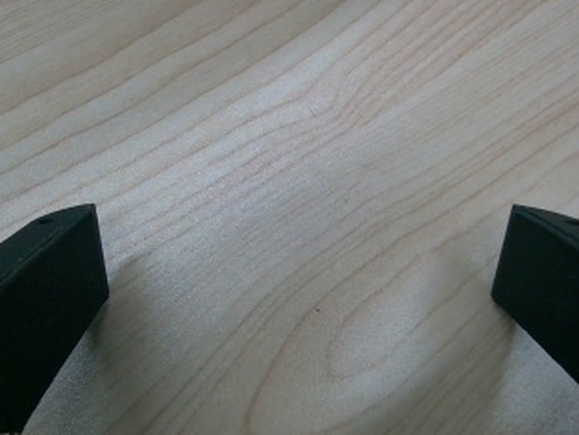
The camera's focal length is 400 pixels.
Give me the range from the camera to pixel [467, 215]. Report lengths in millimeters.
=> Its depth is about 113 millimeters.
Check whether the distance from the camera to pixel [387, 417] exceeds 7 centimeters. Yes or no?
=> Yes.
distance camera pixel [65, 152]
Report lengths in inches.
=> It's roughly 4.5 inches from the lens.
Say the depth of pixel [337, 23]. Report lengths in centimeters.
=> Approximately 14.2 centimeters.
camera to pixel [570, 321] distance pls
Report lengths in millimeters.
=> Approximately 74 millimeters.
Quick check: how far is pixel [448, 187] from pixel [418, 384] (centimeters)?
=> Looks like 5.4 centimeters.
